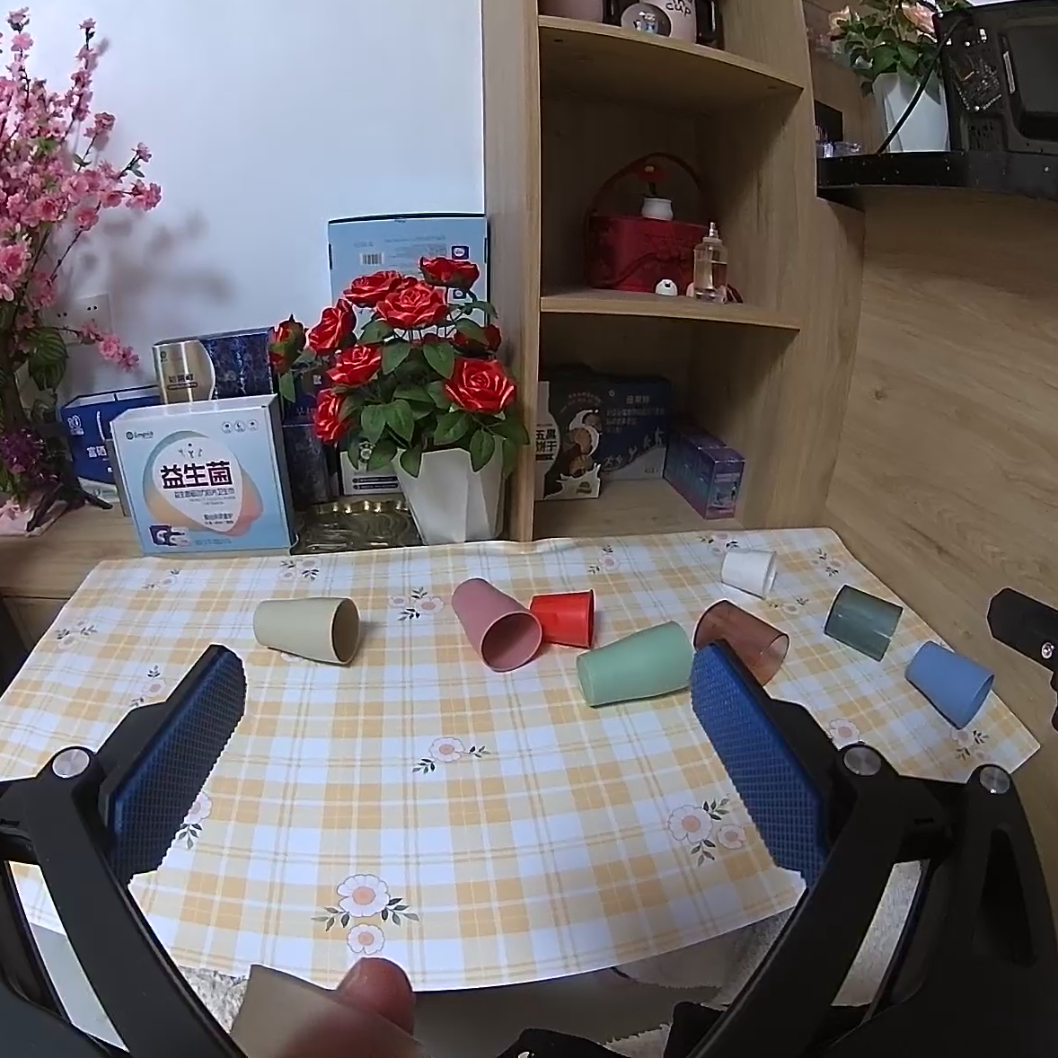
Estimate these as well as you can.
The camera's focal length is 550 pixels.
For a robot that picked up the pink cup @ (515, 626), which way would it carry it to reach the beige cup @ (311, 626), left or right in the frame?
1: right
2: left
2
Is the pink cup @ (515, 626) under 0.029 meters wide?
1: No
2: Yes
1
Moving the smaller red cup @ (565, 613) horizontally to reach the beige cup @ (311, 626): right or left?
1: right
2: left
2
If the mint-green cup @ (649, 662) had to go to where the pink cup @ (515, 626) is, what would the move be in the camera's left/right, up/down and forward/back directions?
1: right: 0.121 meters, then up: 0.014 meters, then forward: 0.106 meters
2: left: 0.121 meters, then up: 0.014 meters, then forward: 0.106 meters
2
